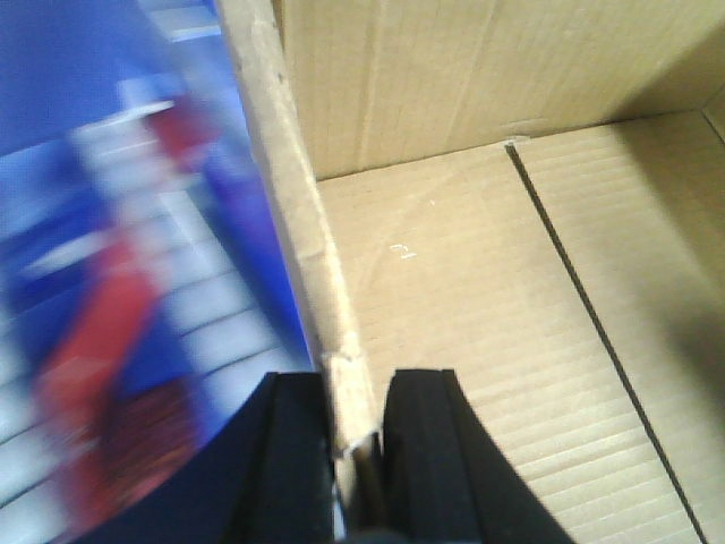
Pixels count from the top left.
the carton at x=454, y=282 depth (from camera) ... 30.8 cm
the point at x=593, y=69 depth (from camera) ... 31.1 cm
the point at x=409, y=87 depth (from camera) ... 28.1 cm
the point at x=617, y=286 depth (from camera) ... 31.6 cm
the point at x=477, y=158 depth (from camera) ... 35.1 cm
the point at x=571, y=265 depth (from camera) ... 31.9 cm
